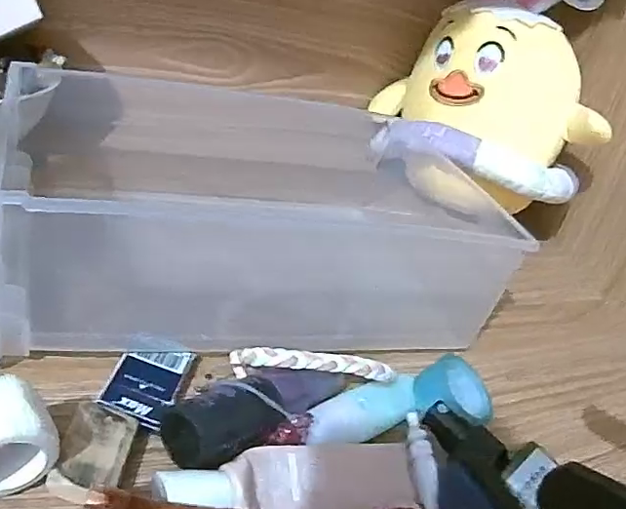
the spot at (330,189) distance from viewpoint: 42.4cm
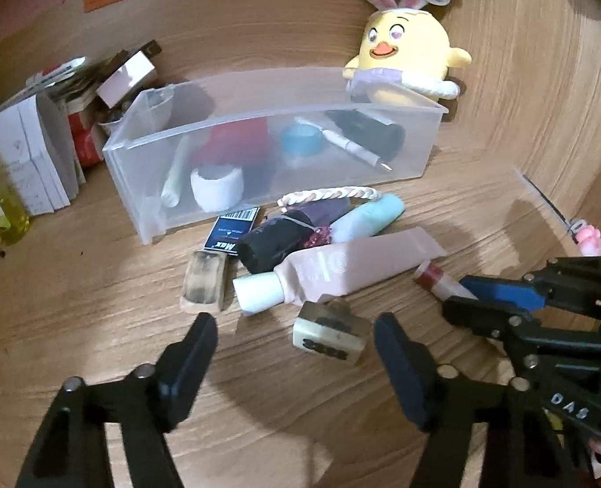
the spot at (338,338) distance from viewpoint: 11.5cm
